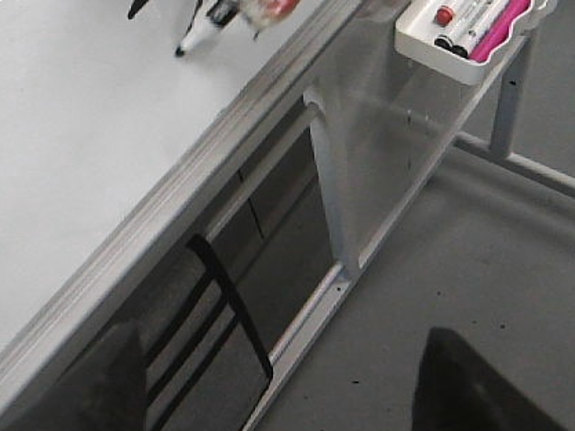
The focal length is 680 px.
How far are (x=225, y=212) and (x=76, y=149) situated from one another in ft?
0.54

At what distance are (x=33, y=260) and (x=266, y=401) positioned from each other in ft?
1.44

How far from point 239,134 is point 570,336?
3.027 ft

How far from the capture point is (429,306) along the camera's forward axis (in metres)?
1.17

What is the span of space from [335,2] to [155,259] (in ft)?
0.59

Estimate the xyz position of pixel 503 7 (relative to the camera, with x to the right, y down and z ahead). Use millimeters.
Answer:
(182, -175, 568)

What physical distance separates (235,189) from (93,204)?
0.16m

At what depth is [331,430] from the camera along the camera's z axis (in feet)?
3.55

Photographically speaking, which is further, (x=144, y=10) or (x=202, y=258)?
(x=202, y=258)

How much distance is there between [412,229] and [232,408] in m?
0.71

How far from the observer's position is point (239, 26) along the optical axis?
0.35 meters

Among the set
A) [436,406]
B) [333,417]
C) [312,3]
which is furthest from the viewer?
[333,417]

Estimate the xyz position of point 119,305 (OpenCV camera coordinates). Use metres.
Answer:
(-0.086, 0.046, 0.352)

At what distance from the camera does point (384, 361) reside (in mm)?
1127

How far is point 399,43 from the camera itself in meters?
0.56

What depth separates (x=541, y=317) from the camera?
1134 mm

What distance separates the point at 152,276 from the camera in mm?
429

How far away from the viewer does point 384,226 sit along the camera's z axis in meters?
0.78

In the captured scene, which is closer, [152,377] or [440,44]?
[152,377]

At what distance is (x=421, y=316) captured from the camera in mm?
1160

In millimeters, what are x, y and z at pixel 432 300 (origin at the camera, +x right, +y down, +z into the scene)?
(247, 145, 1172)

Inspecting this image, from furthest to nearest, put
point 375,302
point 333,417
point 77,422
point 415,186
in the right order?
point 375,302
point 333,417
point 415,186
point 77,422

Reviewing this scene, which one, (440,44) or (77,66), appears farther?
(440,44)
